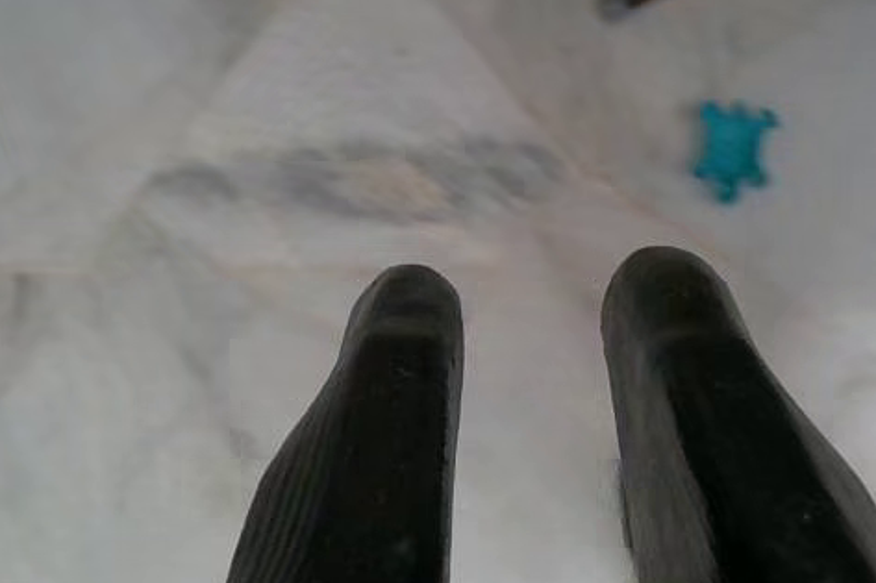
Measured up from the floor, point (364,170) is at 0.0 inches.
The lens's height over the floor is 25.1 inches.
